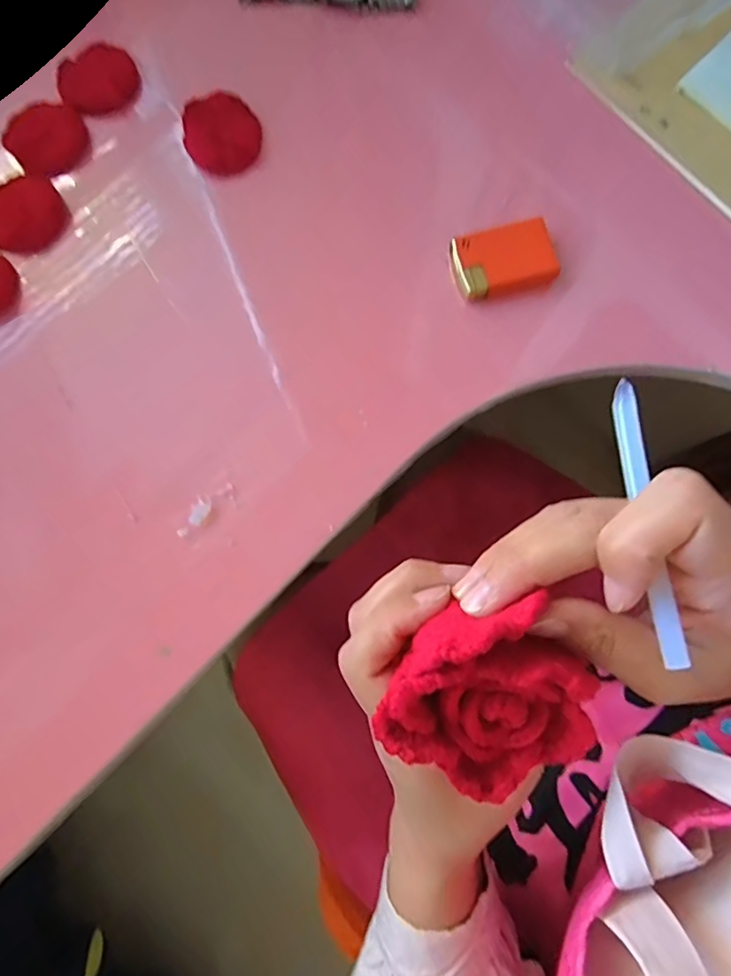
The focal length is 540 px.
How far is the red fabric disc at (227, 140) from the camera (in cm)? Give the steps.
Edges: (222, 91), (222, 177)
Physical span ≈ 5.4 cm
Span in the image = 177 - 91 = 86 px
Depth = focal length × physical span / span in the image = 540 × 5.4 / 86 = 33.9 cm
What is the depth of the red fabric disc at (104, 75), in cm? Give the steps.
Edges: (56, 81), (141, 81)
Physical span ≈ 5.5 cm
Span in the image = 141 - 56 = 85 px
Depth = focal length × physical span / span in the image = 540 × 5.5 / 85 = 34.9 cm
